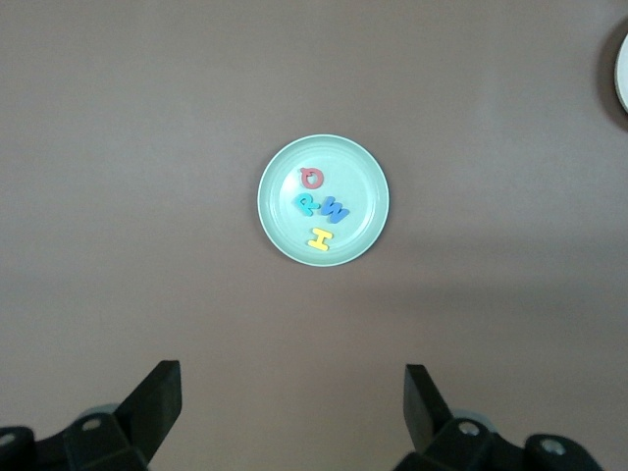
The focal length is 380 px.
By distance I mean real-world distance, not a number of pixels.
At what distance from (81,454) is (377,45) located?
617mm

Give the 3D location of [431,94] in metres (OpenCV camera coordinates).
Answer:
(0.177, -0.224, 0.586)

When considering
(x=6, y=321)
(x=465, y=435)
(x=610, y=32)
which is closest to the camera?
(x=465, y=435)

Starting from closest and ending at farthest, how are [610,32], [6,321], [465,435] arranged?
1. [465,435]
2. [610,32]
3. [6,321]

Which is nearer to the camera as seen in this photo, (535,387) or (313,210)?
(313,210)

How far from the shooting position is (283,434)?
644mm

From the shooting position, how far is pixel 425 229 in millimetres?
609

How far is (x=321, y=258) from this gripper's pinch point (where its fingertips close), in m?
0.43

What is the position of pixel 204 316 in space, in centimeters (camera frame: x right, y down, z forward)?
(-18.4, 12.6, 62.1)

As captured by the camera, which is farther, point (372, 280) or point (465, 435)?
point (372, 280)

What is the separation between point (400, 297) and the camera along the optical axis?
0.62m

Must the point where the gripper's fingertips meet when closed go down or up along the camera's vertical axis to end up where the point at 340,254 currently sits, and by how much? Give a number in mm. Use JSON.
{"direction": "up", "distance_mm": 39}

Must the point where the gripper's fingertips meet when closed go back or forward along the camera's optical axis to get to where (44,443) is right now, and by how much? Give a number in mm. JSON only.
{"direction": "back", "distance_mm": 60}

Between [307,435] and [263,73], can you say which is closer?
[263,73]

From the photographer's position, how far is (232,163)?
595 millimetres

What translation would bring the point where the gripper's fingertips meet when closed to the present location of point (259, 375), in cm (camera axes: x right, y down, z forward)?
(-8.6, 16.4, 46.9)

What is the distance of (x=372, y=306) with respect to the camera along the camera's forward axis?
622 millimetres

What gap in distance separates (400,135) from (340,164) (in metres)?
0.10

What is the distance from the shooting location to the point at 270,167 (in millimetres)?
574

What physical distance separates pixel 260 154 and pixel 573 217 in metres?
0.51

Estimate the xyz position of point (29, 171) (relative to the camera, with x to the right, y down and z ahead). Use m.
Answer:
(-0.451, -0.107, 0.592)

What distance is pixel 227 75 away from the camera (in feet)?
1.91

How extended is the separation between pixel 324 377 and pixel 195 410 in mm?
225

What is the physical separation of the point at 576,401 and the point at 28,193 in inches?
38.05

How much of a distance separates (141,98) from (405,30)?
16.46 inches

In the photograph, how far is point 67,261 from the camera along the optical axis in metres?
0.61

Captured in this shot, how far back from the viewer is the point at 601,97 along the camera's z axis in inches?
23.21
